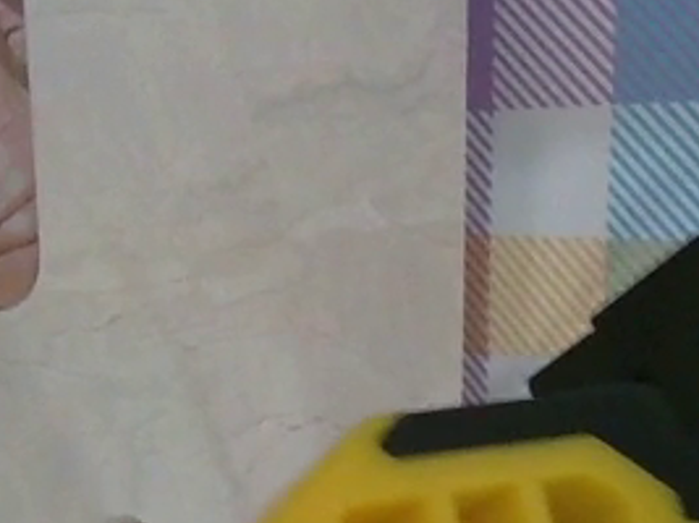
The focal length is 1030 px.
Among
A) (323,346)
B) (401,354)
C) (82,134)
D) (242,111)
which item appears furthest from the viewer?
(401,354)

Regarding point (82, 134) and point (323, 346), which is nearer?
point (82, 134)

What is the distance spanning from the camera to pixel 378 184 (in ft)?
2.00

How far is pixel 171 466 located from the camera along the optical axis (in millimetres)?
481

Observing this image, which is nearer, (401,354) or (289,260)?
(289,260)

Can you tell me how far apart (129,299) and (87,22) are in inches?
4.57

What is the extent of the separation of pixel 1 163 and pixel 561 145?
485 mm

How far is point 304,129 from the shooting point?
0.55 metres

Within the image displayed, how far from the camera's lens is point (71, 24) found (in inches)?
16.98

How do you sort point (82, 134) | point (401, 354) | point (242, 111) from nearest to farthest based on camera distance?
point (82, 134)
point (242, 111)
point (401, 354)

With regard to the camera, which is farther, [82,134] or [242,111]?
[242,111]

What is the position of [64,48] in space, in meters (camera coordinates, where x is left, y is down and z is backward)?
(0.114, -0.084, -0.428)

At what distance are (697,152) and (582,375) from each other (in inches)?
21.69

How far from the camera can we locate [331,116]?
1.880 ft

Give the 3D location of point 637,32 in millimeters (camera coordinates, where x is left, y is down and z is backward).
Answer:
(-187, -147, -687)

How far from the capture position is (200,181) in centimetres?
49.2

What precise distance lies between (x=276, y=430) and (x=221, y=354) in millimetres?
62

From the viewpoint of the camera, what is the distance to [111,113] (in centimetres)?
44.8

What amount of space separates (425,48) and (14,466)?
14.35 inches

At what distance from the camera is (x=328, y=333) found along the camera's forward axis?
577 mm

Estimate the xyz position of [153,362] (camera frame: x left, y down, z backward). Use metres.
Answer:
(0.090, 0.047, -0.470)

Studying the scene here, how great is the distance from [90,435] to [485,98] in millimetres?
420

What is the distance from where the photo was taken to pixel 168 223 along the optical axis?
0.48 m
